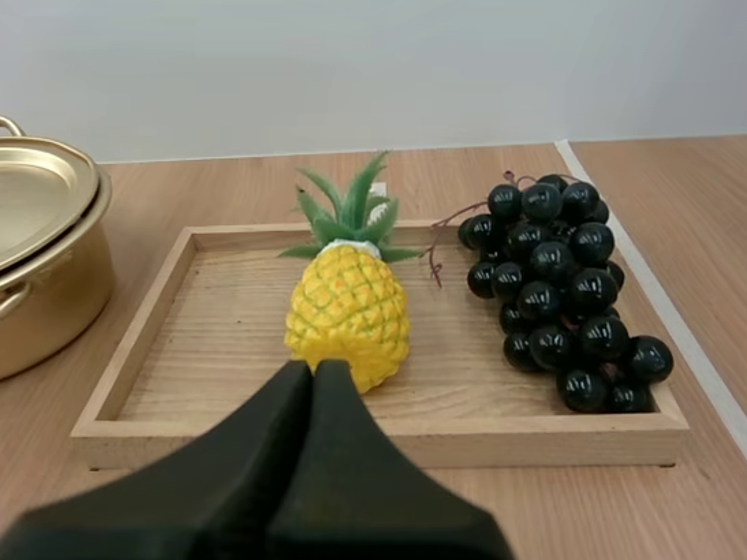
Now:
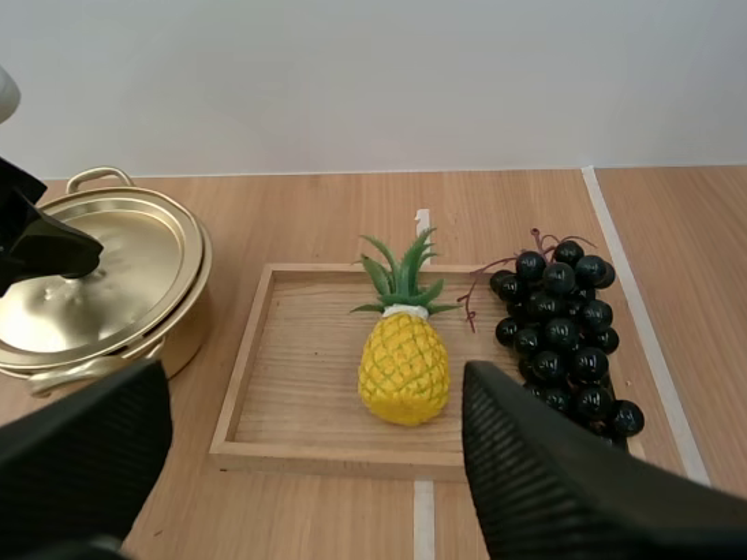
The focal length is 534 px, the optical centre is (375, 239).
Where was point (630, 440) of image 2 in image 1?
[655, 389]
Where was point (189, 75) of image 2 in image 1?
[109, 32]
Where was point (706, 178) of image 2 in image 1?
[692, 147]
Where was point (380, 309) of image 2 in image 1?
[318, 251]
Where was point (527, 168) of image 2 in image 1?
[495, 145]
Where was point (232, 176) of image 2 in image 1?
[162, 162]
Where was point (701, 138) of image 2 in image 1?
[681, 104]
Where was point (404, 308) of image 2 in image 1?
[349, 243]
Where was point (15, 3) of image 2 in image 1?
out of view
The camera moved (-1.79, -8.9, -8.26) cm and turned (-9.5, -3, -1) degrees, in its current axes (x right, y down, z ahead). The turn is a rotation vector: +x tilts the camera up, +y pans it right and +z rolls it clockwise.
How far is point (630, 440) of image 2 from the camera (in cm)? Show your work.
Same point in image 1: (655, 389)
Lens distortion: small
Corrected for the turn = (655, 389) rotated by (9.5, 3, 1) degrees = (680, 305)
Shift in y = 305 − 440 = -135 px
Pixels from centre = 305 − 239 = 66 px
Depth = (focal length × move down − pixels from centre × move ahead) / shift = (534 × (-8.9) − 66 × (-8.26)) / (-135) = (-4752.6 − (-545.16)) / (-135) = -4207.44 / (-135) = 31.2 cm
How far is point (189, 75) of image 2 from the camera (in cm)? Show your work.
Same point in image 1: (109, 32)
Lens distortion: small
Corrected for the turn = (109, 32) rotated by (9.5, 3, 1) degrees = (127, -76)
Shift in y = -76 − 75 = -151 px
Pixels from centre = -76 − 239 = -315 px
Depth = (focal length × move down − pixels from centre × move ahead) / shift = (534 × (-8.9) − (-315) × (-8.26)) / (-151) = (-4752.6 − 2601.9) / (-151) = -7354.5 / (-151) = 48.7 cm
